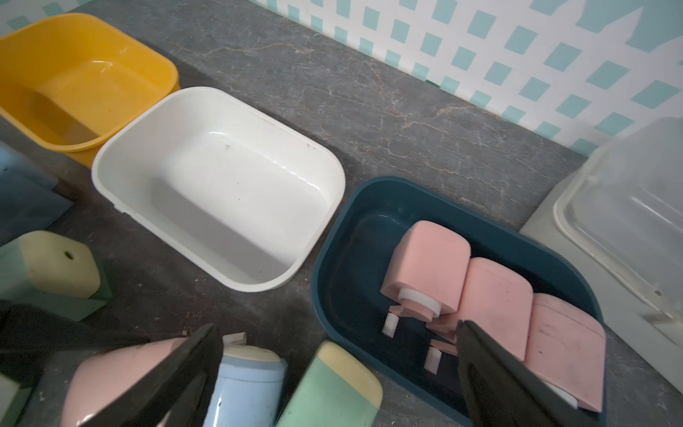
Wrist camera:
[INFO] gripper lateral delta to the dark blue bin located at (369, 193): 1.4 inches to the right
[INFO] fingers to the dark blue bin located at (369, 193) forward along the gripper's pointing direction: 7.2 inches
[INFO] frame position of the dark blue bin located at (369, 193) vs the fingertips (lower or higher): higher
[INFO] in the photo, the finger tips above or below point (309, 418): above
